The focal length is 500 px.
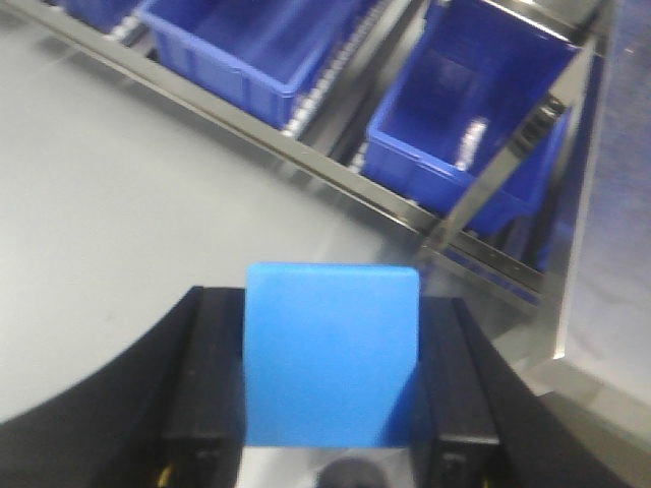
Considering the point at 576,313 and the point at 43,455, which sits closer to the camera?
the point at 43,455

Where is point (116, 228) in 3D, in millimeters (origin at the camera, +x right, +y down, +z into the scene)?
(-425, 10, 1080)

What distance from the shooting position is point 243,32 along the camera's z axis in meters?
1.331

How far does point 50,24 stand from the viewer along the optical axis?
3.854 ft

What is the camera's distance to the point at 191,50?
98.6 centimetres

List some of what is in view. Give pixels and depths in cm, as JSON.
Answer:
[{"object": "steel shelf", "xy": [305, 153], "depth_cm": 109.4}, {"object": "sky-blue block", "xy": [331, 356], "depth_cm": 10.4}]

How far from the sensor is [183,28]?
1186 millimetres

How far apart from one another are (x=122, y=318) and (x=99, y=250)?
0.505ft

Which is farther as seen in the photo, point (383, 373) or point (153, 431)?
point (383, 373)

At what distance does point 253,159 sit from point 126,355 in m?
1.250

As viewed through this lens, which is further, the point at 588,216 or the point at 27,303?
the point at 27,303

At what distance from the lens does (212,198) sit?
1158 mm

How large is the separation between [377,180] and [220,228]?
37.4cm

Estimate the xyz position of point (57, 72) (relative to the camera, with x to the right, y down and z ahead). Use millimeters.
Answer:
(-628, -369, 1233)

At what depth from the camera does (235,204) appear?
1.166 meters

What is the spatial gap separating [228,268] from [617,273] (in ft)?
2.859

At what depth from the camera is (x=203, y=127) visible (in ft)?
4.342

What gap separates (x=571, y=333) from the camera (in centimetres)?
32.9
